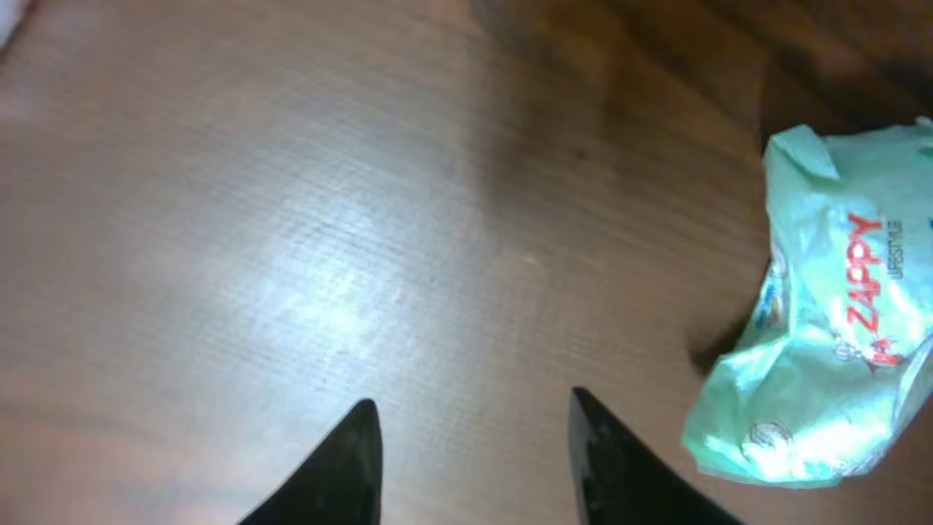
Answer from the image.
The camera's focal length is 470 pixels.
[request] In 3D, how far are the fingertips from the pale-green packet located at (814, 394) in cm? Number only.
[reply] 10.7
